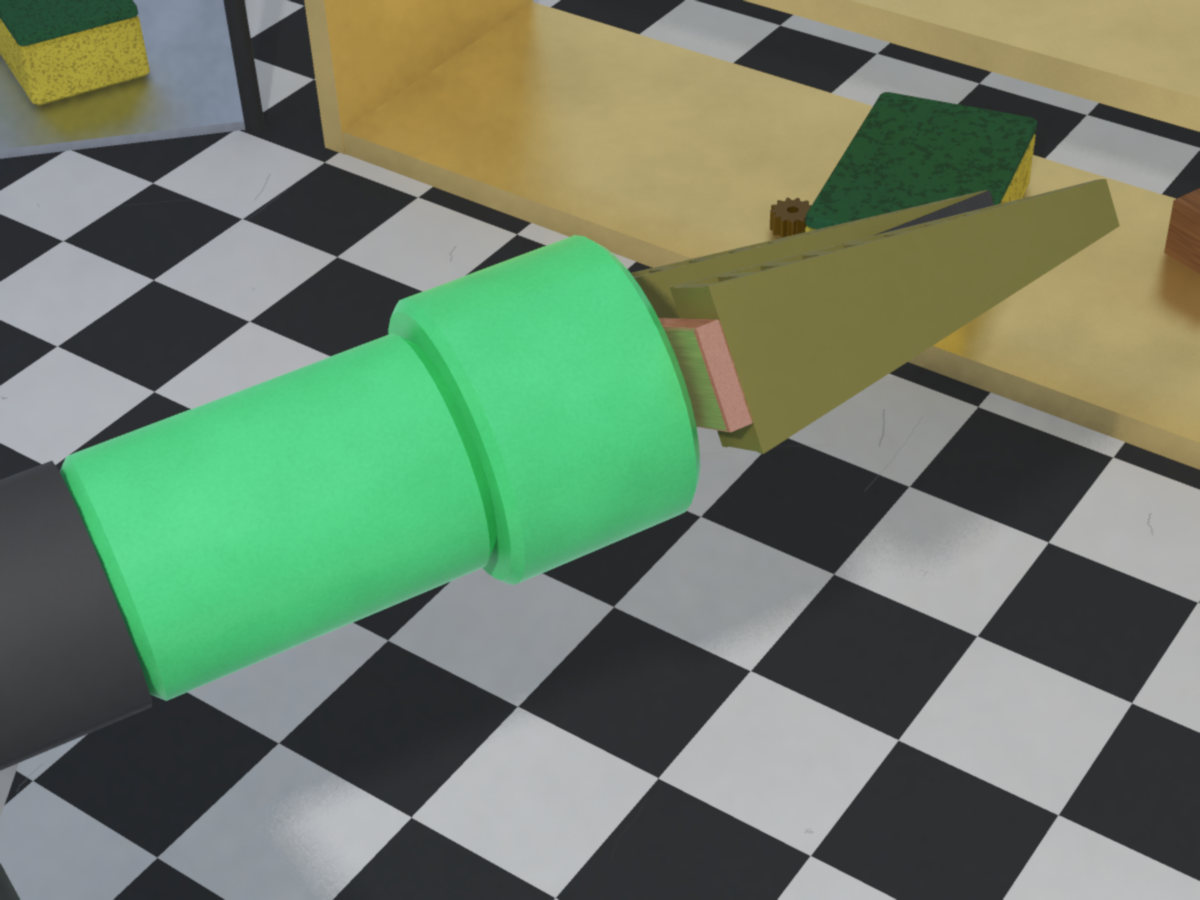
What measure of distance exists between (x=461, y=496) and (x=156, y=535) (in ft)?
0.199

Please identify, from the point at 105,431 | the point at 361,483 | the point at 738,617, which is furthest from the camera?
the point at 105,431

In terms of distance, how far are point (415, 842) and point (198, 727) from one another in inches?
3.79

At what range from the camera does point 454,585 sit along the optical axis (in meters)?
0.749

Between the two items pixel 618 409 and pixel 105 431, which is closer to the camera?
pixel 618 409

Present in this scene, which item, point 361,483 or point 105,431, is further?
point 105,431

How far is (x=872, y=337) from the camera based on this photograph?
0.414 m

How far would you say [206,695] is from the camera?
71.0 centimetres

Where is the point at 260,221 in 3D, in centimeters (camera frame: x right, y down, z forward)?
(-16.2, -10.9, 94.5)

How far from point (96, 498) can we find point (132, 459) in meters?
0.011

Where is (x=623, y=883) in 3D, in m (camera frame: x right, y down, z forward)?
(0.008, 0.140, 0.640)

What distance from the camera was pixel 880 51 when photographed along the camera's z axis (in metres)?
1.050

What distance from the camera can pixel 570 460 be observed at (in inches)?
15.77

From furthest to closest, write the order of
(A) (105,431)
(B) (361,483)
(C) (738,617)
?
(A) (105,431) > (C) (738,617) > (B) (361,483)

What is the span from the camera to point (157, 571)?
38.0 cm

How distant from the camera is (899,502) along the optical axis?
2.548 ft

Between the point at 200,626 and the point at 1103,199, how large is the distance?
219mm

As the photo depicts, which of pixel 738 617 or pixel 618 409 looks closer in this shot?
pixel 618 409

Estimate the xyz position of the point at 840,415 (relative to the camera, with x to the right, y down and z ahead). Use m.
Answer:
(0.099, -0.014, 0.819)

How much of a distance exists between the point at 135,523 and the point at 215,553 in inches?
0.64

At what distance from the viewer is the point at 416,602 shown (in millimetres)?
743

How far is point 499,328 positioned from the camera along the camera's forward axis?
15.83 inches

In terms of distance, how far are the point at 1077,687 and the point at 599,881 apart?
0.187 m
